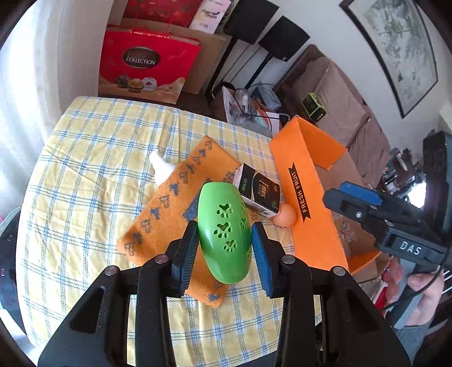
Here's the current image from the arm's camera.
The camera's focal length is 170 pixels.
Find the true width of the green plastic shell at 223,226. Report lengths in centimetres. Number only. 3.4
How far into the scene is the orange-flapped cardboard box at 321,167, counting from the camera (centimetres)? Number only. 44.0
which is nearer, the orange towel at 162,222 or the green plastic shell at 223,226 green plastic shell
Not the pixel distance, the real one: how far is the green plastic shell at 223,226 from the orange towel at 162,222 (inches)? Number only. 3.4
